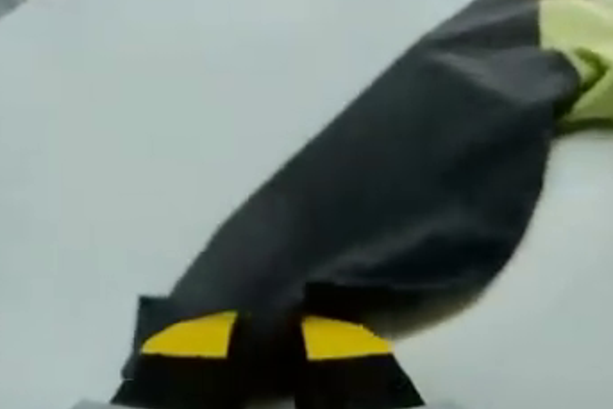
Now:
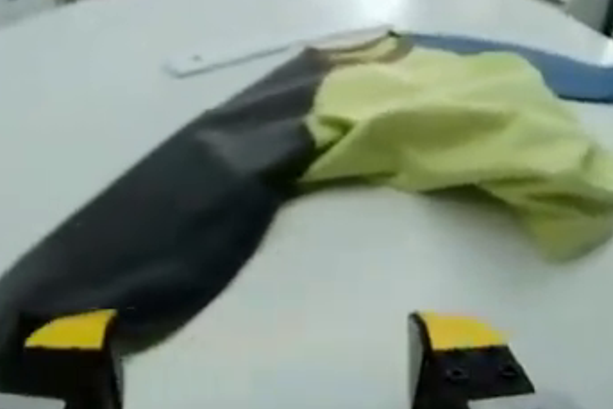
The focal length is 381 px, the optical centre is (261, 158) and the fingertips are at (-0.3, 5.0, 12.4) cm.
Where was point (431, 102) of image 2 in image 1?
out of view
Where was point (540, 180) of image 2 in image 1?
out of view
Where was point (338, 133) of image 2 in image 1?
[595, 70]
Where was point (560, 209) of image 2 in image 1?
out of view
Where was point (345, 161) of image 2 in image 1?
[603, 102]
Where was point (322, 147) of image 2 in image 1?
[585, 83]
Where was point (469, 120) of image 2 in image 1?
out of view
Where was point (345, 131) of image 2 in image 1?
[602, 69]
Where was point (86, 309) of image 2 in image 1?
[352, 279]
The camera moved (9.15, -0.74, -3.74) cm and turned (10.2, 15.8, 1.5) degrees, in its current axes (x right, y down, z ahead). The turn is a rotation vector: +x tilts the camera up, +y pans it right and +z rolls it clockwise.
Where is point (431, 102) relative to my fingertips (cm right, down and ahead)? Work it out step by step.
Match in image 1: out of view, so can't triangulate
Estimated depth ≈ 21.5 cm
Right of the camera ≈ 10.4 cm
Down from the camera ≈ -3.4 cm
Offset = (right, down, depth) - fingertips = (10.4, -3.4, 21.5) - (-0.3, 5.0, 12.4) = (10.7, -8.4, 9.1) cm
Would the fingertips close on that exact spot? no
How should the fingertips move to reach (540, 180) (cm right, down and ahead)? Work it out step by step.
Match in image 1: out of view, so can't triangulate
Estimated depth ≈ 16.3 cm
Right of the camera ≈ 14.9 cm
Down from the camera ≈ 1.2 cm
Offset = (right, down, depth) - fingertips = (14.9, 1.2, 16.3) - (-0.3, 5.0, 12.4) = (15.2, -3.8, 3.9) cm
Would the fingertips close on that exact spot? no
